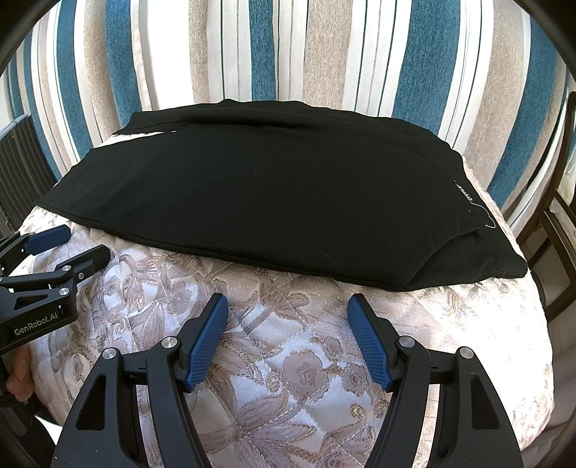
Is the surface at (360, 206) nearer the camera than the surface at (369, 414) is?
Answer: no
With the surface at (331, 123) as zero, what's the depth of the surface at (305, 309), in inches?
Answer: -4.5 inches
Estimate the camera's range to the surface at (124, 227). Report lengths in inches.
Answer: 5.2 inches
